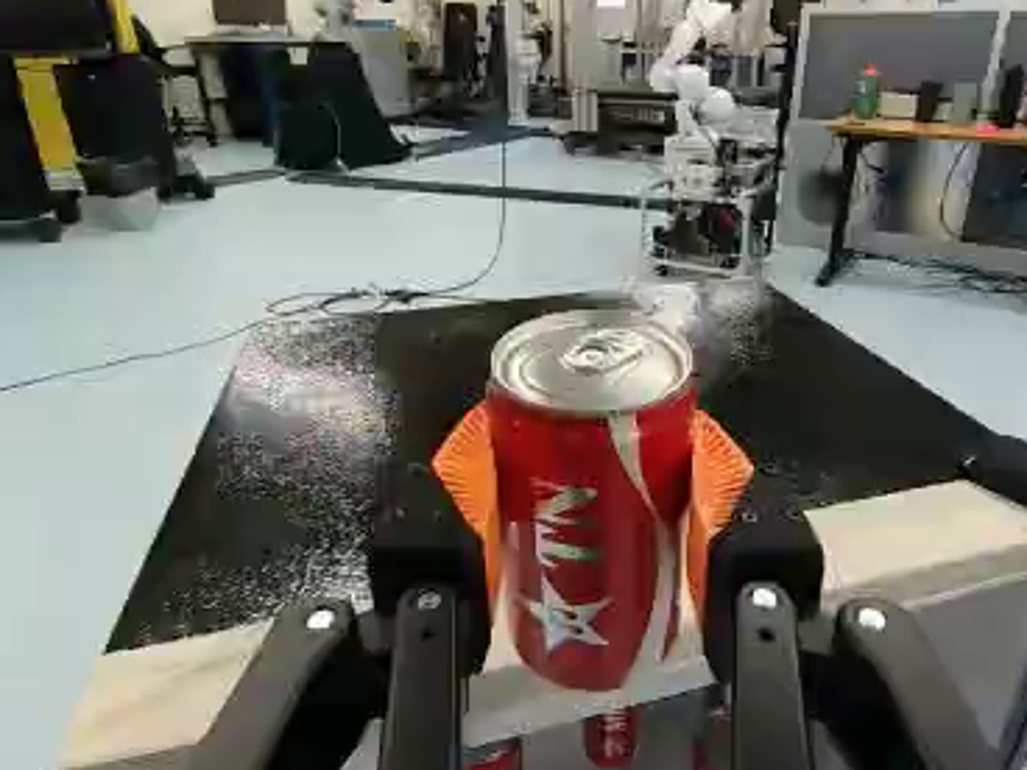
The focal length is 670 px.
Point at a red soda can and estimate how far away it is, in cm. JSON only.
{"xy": [590, 389], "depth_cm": 17.0}
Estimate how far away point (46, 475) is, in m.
1.623
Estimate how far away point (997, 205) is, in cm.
324.4
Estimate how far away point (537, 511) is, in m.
0.176
